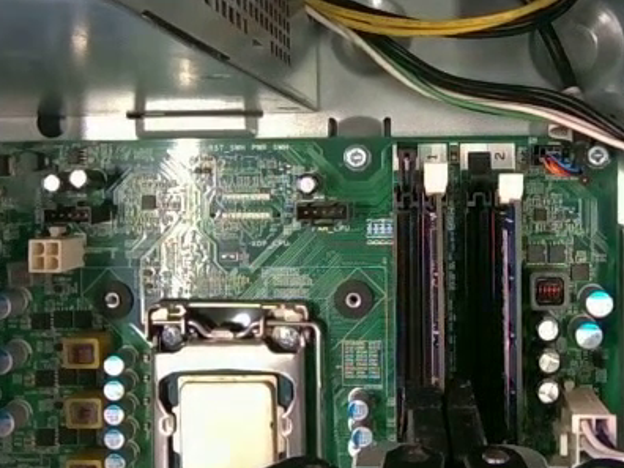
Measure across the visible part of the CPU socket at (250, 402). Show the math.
True size ≈ 4.9 cm
Edge pixels: (153, 407), (320, 400)
Size in pixels = √((320 - 153)² + (407 - 400)²) = 167 px
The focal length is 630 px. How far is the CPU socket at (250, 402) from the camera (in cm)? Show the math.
Distance = focal length · true size / size in pixels = 630 · 4.9 / 167 = 18.5 cm
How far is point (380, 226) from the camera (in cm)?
19.0
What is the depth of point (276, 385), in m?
0.185
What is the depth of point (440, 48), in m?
0.194
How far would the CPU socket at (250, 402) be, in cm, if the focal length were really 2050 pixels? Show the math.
Distance = focal length · true size / size in pixels = 2050 · 4.9 / 167 = 60.1 cm
